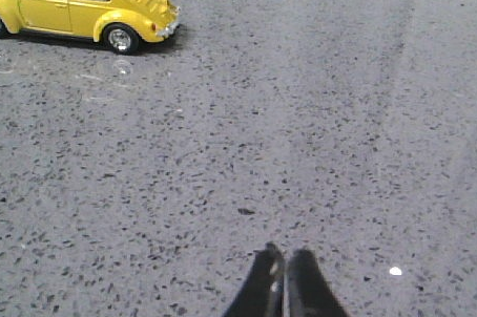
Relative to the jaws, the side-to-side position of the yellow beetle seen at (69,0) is 10.7 centimeters to the left.
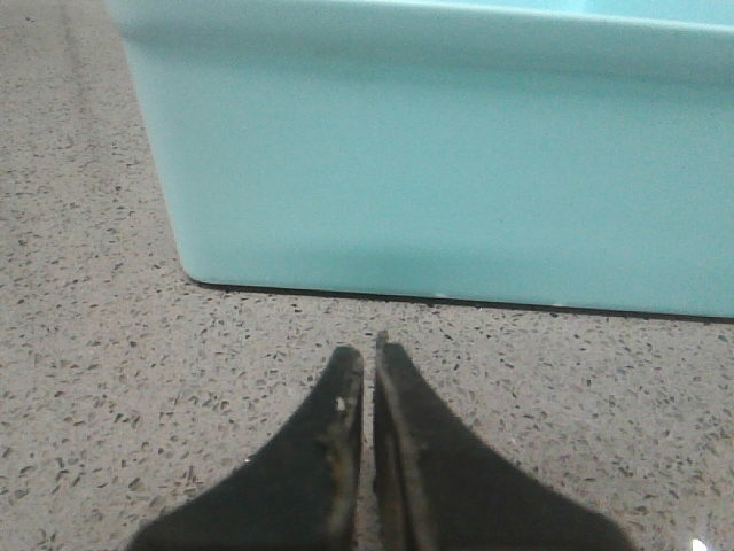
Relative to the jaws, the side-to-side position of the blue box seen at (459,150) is 2.8 centimeters to the right.
